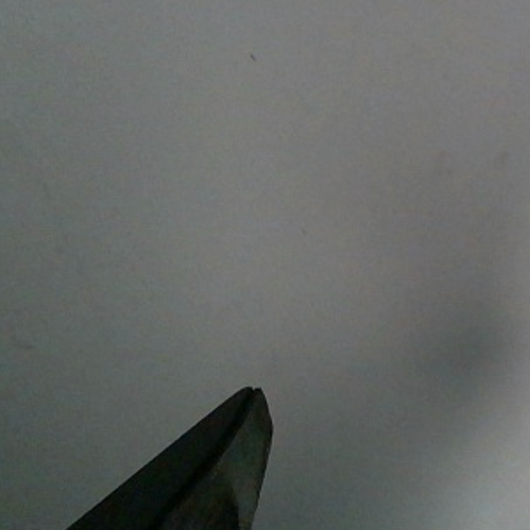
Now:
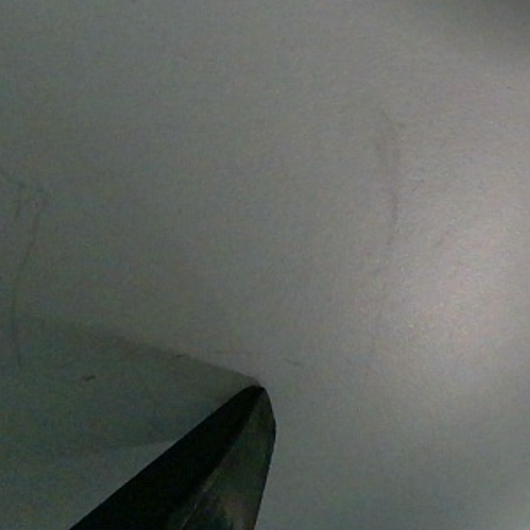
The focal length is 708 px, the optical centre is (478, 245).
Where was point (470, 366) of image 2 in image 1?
[223, 319]
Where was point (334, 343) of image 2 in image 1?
[57, 327]
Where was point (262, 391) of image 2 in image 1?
on the gripper
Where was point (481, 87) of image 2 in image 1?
[72, 75]
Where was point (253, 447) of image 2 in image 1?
on the gripper
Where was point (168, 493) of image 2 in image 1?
on the gripper
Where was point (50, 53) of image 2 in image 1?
out of view
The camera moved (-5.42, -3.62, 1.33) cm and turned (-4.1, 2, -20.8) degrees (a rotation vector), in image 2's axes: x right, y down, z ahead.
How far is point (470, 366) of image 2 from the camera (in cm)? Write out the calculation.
Same point in image 1: (223, 319)
Lens distortion: small
Without the rotation = (223, 319) rotated by (4.1, -2, 20.8) degrees = (195, 169)
Disparity in x = 195 - 470 = -275 px
Pixels from centre = 195 - 478 = -283 px
Depth = (focal length * move right - pixels from centre * move ahead) / disparity = (708 * (-5.42) - (-283) * 1.33) / (-275) = (-3837.36 - (-376.39)) / (-275) = -3460.97 / (-275) = 12.6 cm
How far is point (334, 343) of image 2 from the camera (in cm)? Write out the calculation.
Same point in image 1: (57, 327)
Lens distortion: small
Without the rotation = (57, 327) rotated by (4.1, -2, 20.8) degrees = (30, 116)
Disparity in x = 30 - 334 = -304 px
Pixels from centre = 30 - 478 = -448 px
Depth = (focal length * move right - pixels from centre * move ahead) / disparity = (708 * (-5.42) - (-448) * 1.33) / (-304) = (-3837.36 - (-595.84)) / (-304) = -3241.52 / (-304) = 10.7 cm
